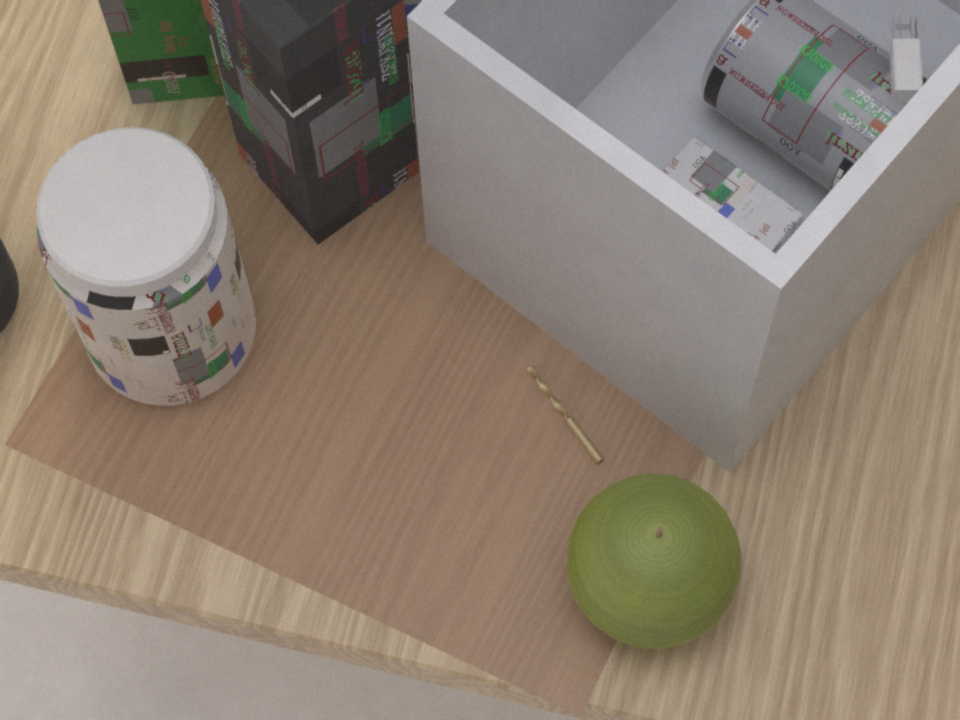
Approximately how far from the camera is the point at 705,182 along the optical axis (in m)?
1.08

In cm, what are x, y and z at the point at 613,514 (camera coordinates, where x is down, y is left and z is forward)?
(7.1, -6.1, 97.3)

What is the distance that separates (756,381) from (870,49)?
8.54 inches

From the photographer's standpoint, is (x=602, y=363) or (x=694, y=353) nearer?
(x=694, y=353)

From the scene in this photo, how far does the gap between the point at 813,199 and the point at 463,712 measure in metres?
0.68

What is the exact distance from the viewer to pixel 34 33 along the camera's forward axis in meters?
1.16

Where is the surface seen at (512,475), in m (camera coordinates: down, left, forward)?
(0.058, -0.016, 1.056)

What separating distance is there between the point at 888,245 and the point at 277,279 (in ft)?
1.03

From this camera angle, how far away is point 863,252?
3.157ft

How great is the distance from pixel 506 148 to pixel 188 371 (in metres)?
0.21

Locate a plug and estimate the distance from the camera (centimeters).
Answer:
[905,58], 104.3 centimeters

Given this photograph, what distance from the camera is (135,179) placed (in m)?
0.96

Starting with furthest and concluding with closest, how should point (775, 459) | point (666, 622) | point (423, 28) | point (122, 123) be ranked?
point (122, 123) > point (775, 459) > point (666, 622) > point (423, 28)

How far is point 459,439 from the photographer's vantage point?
1.06 metres

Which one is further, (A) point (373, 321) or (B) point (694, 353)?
(A) point (373, 321)

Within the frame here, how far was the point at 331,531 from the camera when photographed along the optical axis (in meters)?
1.05

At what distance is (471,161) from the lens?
97.9 centimetres

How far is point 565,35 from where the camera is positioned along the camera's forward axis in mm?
1046
